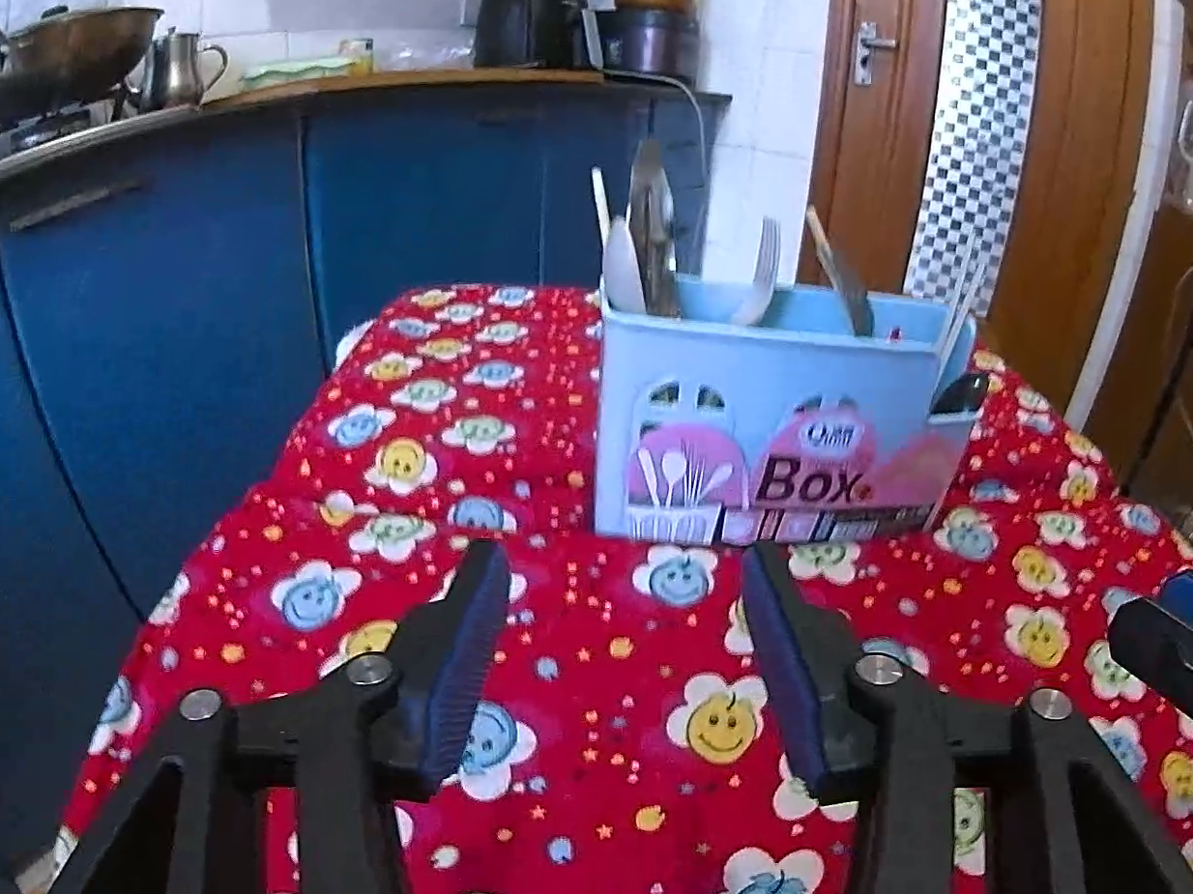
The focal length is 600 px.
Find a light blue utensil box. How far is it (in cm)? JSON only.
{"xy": [786, 429], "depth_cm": 24.8}
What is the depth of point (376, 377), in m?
0.38
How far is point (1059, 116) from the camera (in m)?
1.08
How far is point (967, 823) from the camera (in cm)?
14.5
